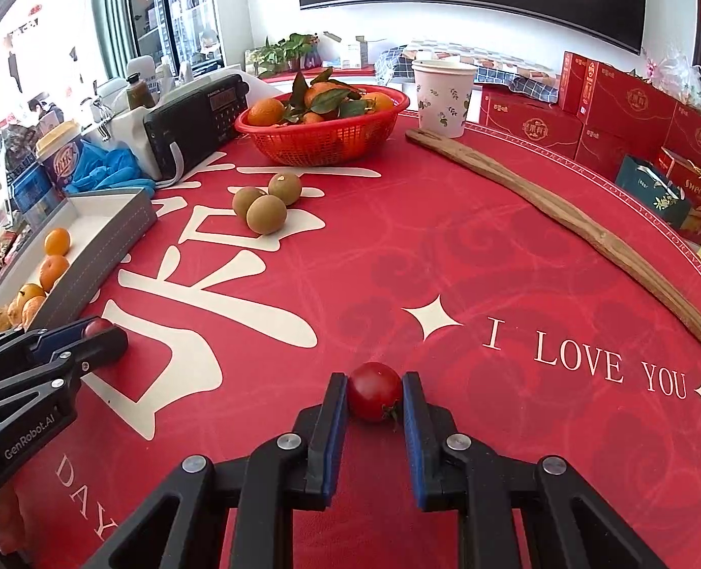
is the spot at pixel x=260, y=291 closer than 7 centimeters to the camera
Nope.
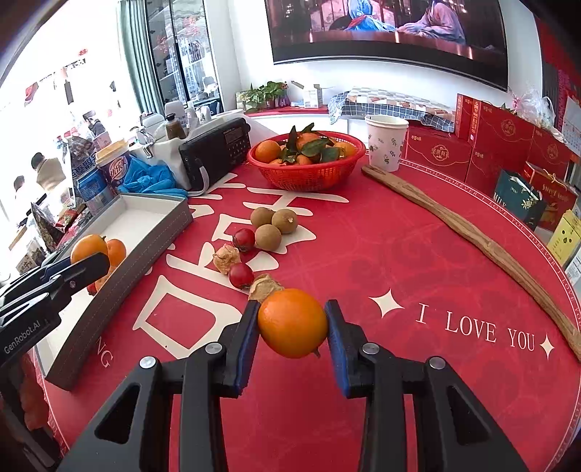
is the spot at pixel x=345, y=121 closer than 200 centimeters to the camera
Yep.
